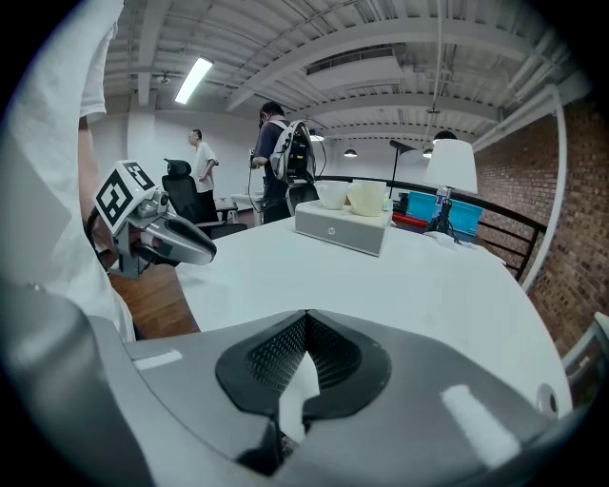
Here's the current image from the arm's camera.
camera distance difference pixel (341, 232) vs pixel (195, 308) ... 17.8 cm.
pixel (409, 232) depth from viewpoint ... 45.7 cm.
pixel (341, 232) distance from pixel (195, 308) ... 31.4 cm.
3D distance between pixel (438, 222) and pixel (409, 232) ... 16.3 cm.
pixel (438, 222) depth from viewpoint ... 45.7 cm.
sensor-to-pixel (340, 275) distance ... 24.4 cm.
